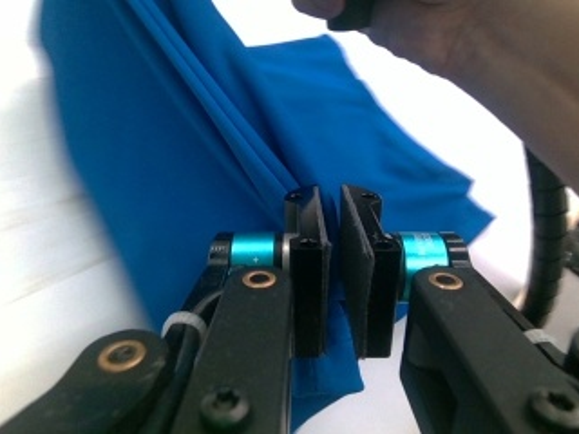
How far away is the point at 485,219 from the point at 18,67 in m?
0.31

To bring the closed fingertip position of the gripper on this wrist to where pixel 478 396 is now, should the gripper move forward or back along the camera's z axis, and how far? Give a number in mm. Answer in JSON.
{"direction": "back", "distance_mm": 60}

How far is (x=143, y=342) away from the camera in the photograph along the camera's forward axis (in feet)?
0.20

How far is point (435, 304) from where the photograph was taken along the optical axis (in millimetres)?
67

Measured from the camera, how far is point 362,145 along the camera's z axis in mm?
281

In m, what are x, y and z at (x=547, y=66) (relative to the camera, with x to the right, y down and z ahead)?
(0.085, -0.050, 0.127)

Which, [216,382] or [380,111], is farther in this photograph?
[380,111]

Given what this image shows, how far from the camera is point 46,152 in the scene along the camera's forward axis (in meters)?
0.19

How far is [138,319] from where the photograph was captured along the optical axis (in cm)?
15.6

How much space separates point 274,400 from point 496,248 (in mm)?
269

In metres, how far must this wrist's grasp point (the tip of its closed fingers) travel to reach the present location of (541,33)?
0.09

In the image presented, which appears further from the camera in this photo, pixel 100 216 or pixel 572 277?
pixel 572 277

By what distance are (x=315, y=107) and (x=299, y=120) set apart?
22mm

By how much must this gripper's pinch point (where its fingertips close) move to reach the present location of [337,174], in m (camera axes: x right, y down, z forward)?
(0.019, -0.029, 0.140)

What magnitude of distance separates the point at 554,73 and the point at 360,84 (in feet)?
0.67

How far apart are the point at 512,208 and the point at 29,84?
344 millimetres

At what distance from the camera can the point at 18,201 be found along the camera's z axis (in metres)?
0.17

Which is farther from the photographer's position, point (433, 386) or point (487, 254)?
point (487, 254)

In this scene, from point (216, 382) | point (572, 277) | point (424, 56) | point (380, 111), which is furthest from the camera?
point (572, 277)

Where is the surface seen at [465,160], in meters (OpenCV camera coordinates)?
(0.153, -0.049, 0.337)

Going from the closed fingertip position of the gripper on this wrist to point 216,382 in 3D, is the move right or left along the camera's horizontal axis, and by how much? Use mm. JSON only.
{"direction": "left", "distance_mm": 21}

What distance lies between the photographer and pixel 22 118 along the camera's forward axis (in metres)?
0.19

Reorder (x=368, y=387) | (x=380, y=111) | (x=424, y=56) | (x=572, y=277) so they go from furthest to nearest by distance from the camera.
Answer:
(x=572, y=277) > (x=380, y=111) > (x=368, y=387) > (x=424, y=56)

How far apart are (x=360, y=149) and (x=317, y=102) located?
0.162 ft

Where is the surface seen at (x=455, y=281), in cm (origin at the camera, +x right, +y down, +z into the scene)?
(3.2, 1.2, 7.5)

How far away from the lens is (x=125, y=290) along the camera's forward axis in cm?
16.2

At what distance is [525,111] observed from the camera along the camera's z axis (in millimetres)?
138
